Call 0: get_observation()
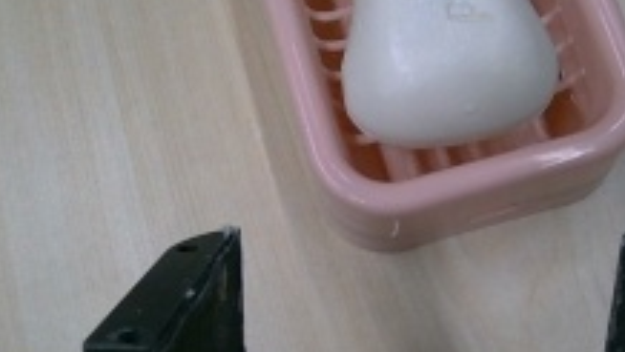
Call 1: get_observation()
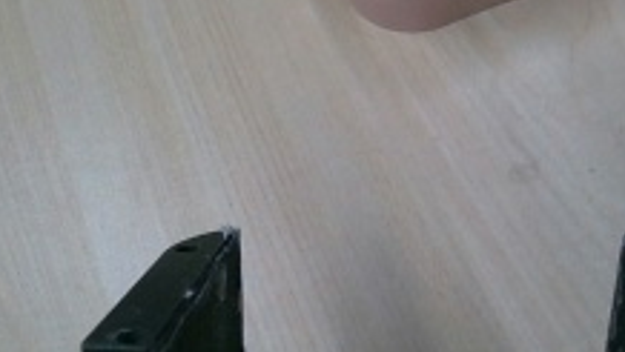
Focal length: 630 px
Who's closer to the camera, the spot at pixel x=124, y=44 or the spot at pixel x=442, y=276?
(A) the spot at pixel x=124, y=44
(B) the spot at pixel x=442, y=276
(B) the spot at pixel x=442, y=276
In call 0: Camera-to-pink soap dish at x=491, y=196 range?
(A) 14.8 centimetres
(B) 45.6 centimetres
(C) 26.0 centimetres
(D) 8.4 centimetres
(A) 14.8 centimetres
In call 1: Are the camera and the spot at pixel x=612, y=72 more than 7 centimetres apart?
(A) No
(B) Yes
(B) Yes
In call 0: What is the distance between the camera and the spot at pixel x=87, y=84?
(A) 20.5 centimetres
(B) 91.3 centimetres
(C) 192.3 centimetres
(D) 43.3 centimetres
(A) 20.5 centimetres
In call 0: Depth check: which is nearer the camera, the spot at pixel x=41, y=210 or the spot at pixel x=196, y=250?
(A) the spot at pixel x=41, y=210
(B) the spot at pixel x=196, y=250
(B) the spot at pixel x=196, y=250
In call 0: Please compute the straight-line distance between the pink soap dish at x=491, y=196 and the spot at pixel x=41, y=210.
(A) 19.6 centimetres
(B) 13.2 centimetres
(B) 13.2 centimetres
